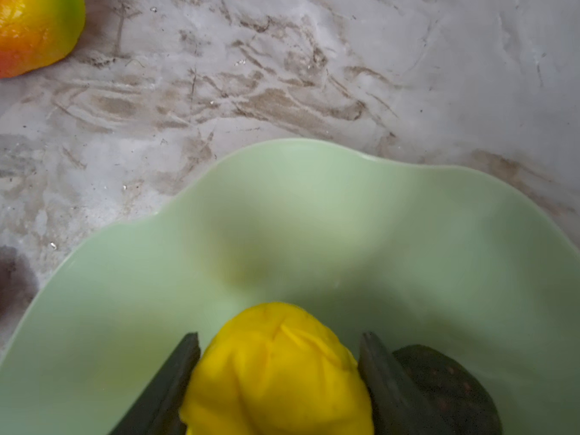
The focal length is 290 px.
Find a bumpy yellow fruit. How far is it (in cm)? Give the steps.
Position in the image: (276, 385)
Edge pixels: (192, 372), (357, 372)
Size in the image = 357 - 192 = 165 px
Actual size: about 4.5 cm
Distance = focal length * actual size / size in the image = 290 * 4.5 / 165 = 7.9 cm
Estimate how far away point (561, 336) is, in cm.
9.1
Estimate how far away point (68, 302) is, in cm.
9.8
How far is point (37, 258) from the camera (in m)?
0.156
